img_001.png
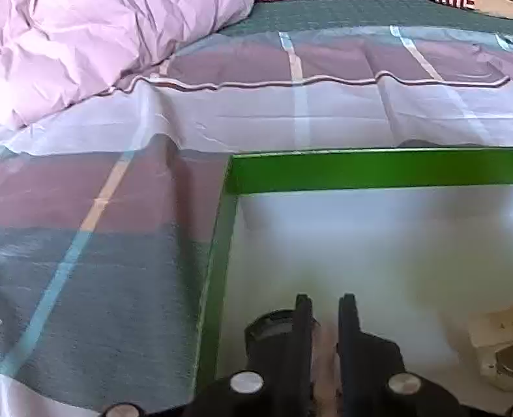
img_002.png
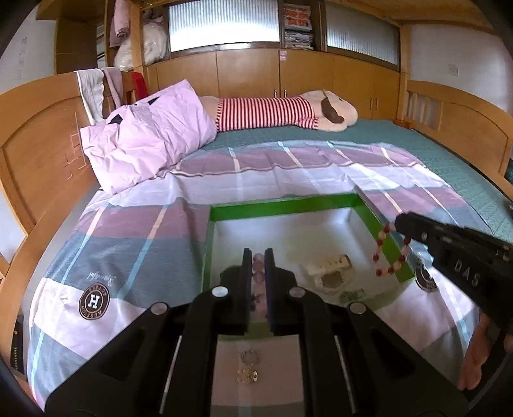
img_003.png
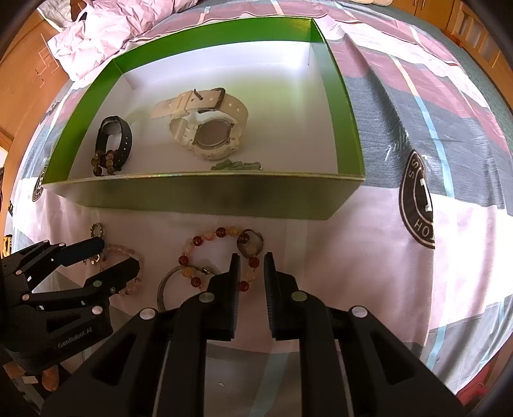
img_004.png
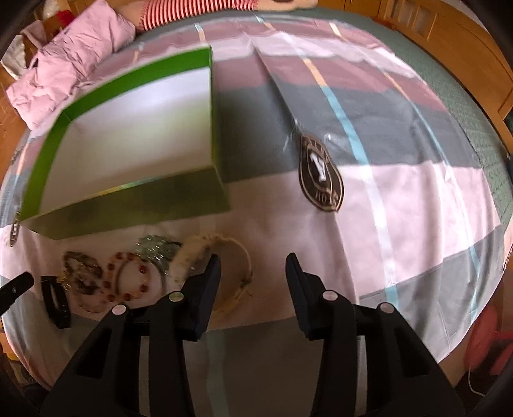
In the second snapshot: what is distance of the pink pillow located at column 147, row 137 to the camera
55.3 cm.
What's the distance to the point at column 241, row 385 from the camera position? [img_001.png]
7.9 cm.
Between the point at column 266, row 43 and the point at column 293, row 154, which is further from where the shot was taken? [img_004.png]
The point at column 266, row 43.
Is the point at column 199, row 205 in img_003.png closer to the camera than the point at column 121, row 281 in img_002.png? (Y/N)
Y.
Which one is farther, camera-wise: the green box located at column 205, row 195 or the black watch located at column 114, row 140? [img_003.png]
The black watch.
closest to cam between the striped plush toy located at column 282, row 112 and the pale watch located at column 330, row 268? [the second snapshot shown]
The pale watch.
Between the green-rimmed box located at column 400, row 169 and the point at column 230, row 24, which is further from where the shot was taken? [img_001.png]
The point at column 230, row 24.
